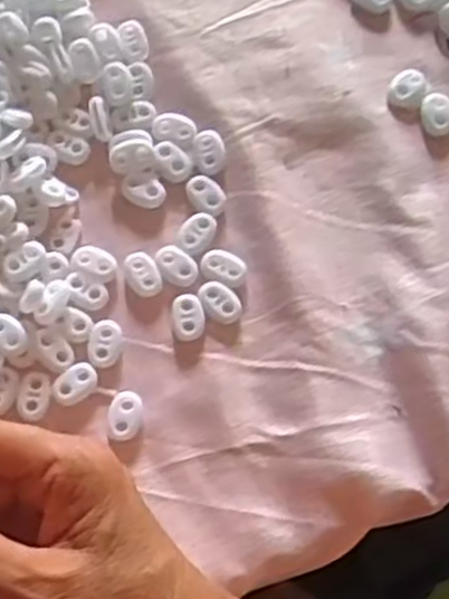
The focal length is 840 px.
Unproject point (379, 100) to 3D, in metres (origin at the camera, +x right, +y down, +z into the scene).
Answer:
(0.076, -0.099, 0.442)

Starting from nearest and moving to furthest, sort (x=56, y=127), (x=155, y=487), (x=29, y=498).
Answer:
(x=29, y=498), (x=155, y=487), (x=56, y=127)

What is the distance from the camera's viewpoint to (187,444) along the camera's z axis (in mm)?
374

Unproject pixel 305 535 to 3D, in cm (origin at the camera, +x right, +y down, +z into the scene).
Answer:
(3.5, 10.2, 36.2)

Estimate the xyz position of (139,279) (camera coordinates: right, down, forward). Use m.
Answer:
(-0.041, -0.009, 0.397)

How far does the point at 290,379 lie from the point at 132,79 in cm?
17.2

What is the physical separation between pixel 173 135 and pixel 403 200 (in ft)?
0.381

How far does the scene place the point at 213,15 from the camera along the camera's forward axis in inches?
17.85

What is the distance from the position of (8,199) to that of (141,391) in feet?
0.361

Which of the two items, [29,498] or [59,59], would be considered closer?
[29,498]

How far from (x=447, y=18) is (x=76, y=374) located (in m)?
0.263

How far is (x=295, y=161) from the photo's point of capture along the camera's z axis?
0.429 meters

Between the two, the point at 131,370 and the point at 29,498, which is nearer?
the point at 29,498

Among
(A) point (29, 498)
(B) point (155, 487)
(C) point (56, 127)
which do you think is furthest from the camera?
(C) point (56, 127)

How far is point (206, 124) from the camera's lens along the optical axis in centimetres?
42.8

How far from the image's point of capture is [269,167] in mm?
425

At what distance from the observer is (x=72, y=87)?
1.419 ft

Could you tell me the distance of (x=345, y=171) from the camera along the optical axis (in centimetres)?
43.0

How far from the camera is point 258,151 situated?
0.427 m

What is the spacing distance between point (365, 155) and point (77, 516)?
23.4cm

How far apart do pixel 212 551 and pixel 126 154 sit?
193 mm

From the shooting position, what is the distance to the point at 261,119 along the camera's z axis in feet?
1.417
